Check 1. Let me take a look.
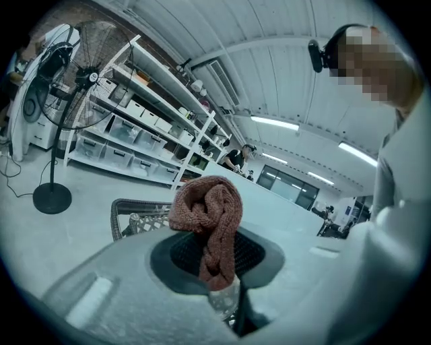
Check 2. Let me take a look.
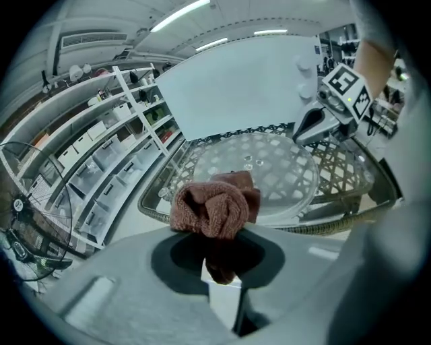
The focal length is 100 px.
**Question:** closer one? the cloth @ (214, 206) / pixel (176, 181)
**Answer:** the cloth @ (214, 206)

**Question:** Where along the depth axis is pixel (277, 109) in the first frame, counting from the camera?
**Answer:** 2.08 m

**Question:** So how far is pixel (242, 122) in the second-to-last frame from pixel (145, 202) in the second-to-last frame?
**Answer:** 4.10 m

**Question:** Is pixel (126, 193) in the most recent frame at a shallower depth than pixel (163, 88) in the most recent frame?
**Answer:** no

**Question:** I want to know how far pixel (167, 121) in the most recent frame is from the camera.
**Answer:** 2.39 m

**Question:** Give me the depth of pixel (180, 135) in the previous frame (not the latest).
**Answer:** 1.80 m

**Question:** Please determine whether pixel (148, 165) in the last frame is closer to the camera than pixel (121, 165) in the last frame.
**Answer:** no

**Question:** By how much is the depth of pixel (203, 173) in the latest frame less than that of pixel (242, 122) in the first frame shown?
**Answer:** 3.42 m

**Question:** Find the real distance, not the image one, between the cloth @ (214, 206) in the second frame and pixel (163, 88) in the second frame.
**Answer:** 0.37 m

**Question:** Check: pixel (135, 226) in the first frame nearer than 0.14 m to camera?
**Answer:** no

